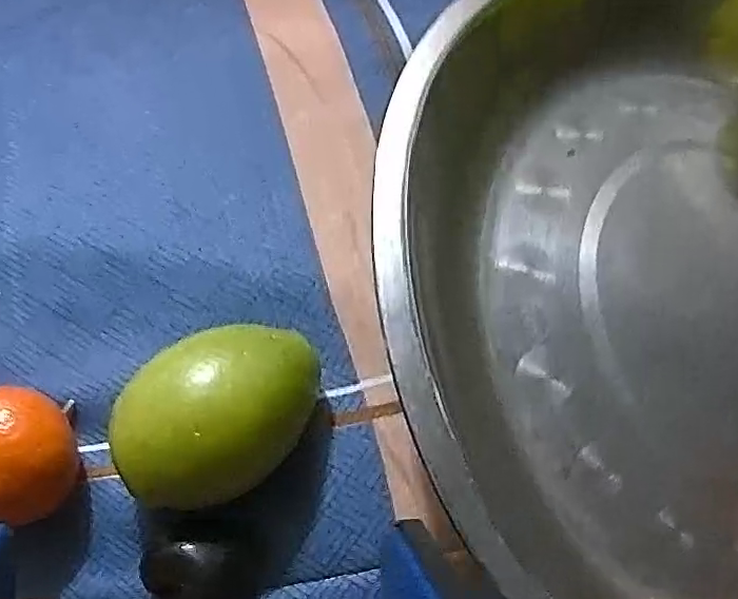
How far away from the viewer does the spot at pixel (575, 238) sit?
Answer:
7.4 in
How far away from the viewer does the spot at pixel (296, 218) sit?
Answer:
7.3 in
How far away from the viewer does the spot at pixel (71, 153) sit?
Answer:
7.6 in
